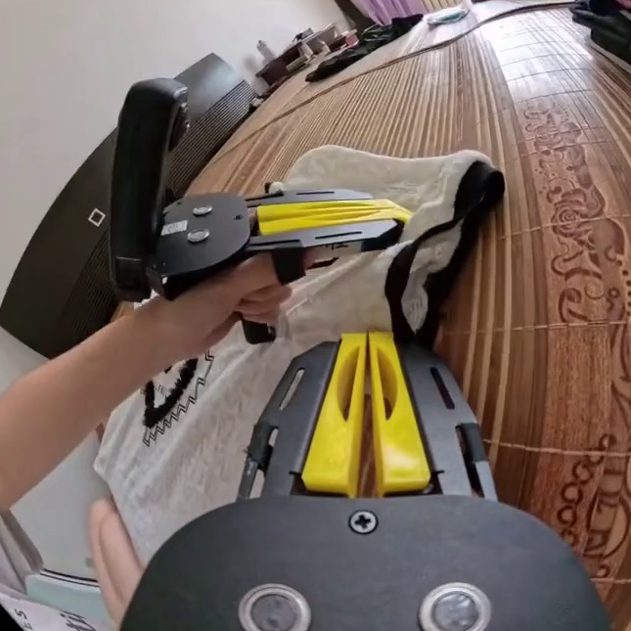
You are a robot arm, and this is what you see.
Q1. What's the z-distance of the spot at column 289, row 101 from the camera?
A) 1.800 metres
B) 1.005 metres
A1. B) 1.005 metres

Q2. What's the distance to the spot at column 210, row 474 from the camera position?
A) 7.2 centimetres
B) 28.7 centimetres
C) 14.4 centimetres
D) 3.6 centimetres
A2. B) 28.7 centimetres

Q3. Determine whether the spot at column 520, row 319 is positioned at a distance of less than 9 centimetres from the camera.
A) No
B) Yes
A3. A) No

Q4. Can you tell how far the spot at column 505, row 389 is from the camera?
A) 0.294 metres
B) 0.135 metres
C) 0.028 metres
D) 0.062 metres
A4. B) 0.135 metres

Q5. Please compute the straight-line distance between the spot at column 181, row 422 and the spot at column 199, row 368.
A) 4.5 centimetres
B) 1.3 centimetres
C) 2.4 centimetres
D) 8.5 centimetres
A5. D) 8.5 centimetres

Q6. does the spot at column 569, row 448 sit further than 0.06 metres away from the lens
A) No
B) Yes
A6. B) Yes

